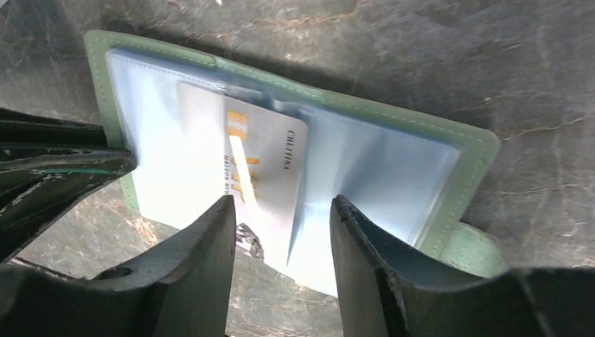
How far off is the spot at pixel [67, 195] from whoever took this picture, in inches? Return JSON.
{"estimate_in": 6.3}

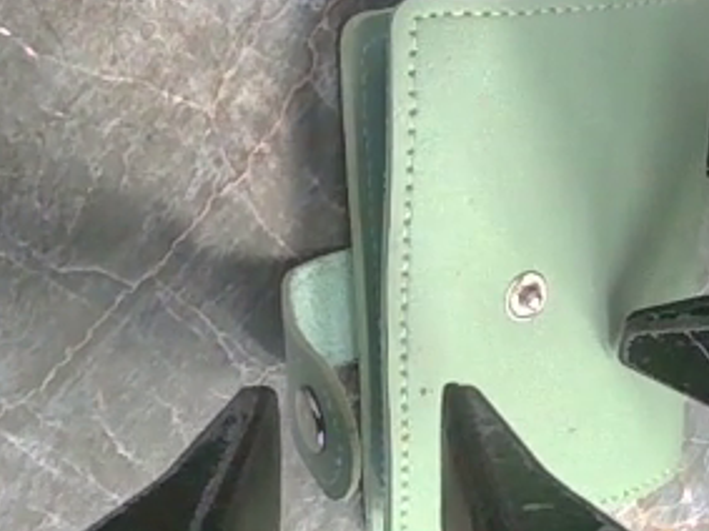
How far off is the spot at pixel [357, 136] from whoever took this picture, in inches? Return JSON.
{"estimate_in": 7.0}

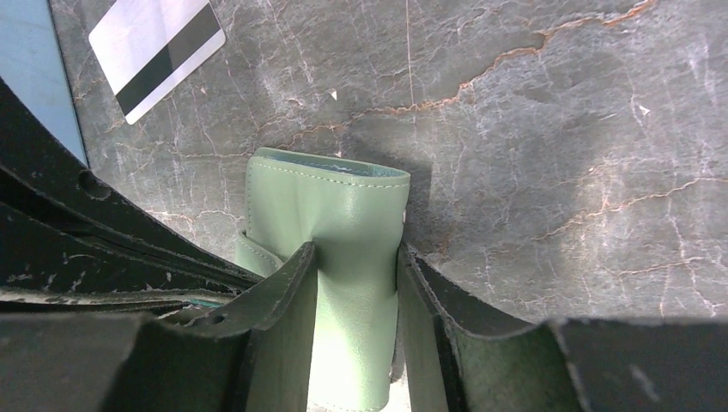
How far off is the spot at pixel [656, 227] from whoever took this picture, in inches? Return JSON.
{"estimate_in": 4.5}

